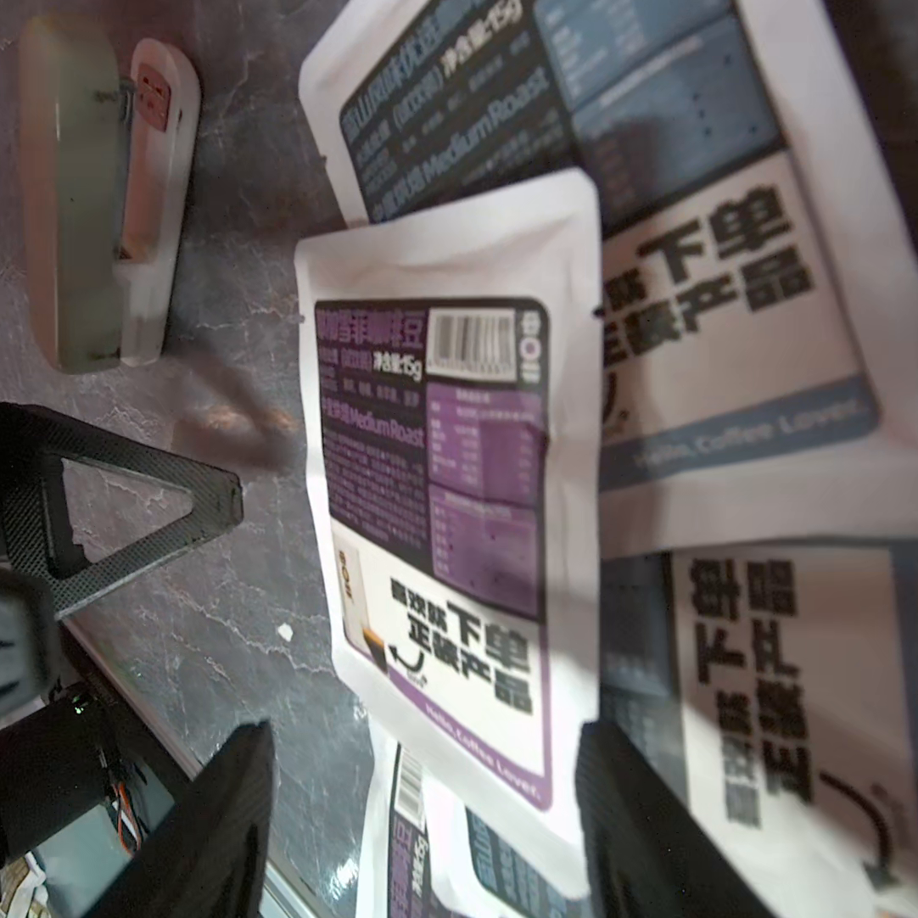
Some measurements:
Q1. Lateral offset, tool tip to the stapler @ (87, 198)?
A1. About 4 inches left.

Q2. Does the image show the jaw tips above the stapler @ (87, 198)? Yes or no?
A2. No.

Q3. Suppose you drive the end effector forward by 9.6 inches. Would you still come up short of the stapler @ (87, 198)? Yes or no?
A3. No.

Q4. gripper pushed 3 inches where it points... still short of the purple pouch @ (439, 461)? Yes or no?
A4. No.

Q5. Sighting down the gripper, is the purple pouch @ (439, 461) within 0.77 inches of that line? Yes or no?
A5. No.

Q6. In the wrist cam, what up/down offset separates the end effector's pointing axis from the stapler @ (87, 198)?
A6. Go 3 inches up.

